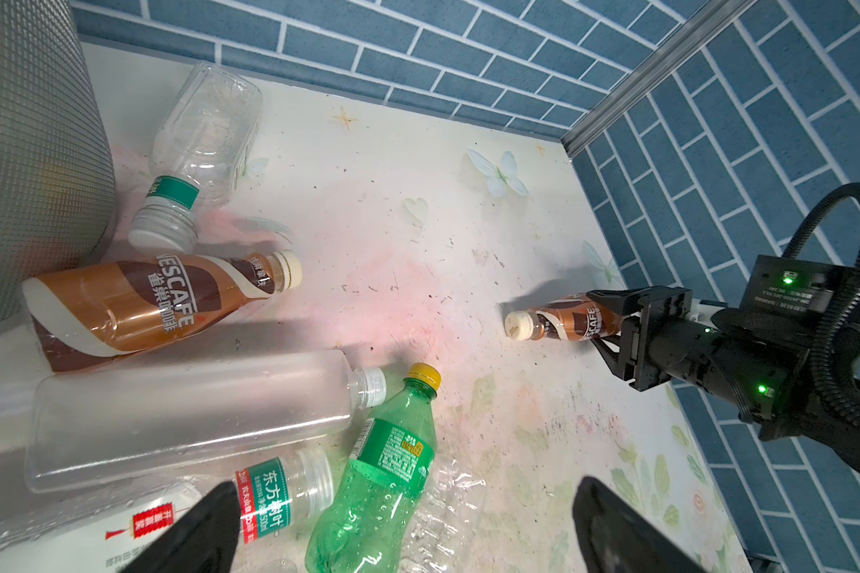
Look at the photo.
Q1. Sweeping across the image from its left edge, which of the green bottle @ x=359, y=531 or the brown bottle @ x=572, y=317 would the gripper draw level with first?
A1. The green bottle

Q2. A crop window is centered on the white cap @ x=284, y=257. To re-center it on the brown bottle @ x=572, y=317, which way should it slide, right or left?
A2. Right

Q3. If the two vertical halves of the frame changed places, would the white cap @ x=284, y=257 be found to the right of the centre line?
A3. Yes

